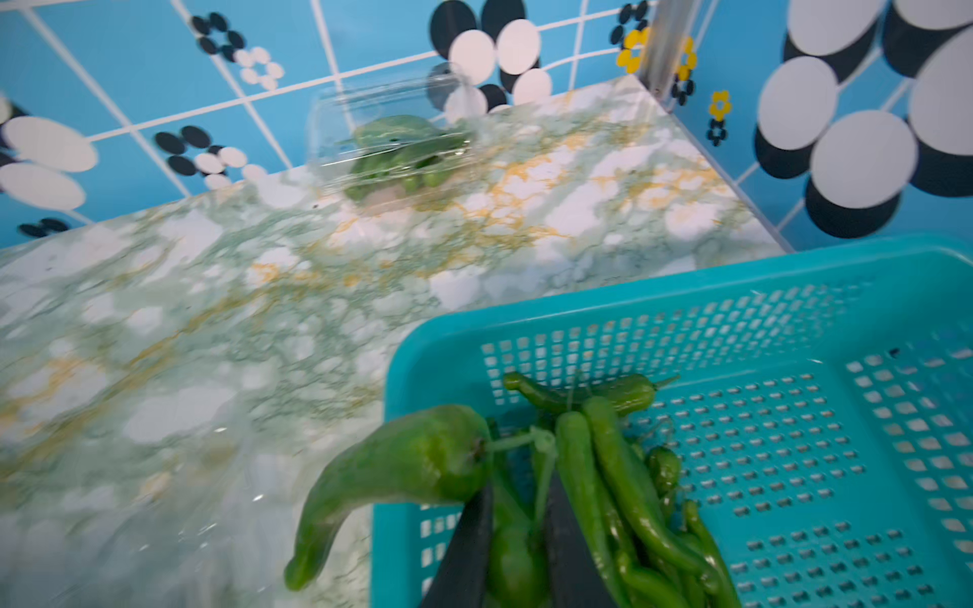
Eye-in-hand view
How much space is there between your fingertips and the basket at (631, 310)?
About 0.133 m.

